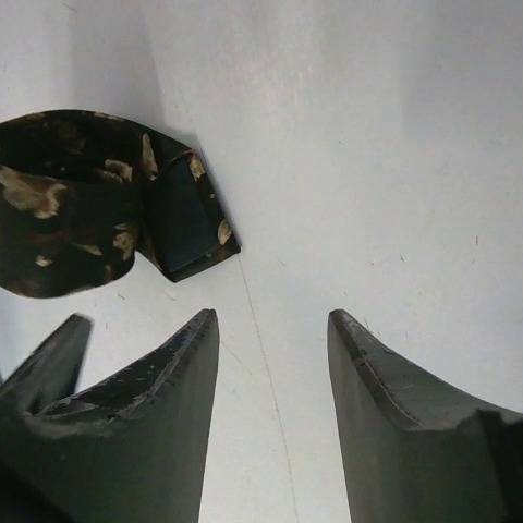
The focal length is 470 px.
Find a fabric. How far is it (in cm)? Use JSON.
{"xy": [100, 191], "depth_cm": 23.0}
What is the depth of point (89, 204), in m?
0.229
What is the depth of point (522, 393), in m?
0.177
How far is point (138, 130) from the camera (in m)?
0.256
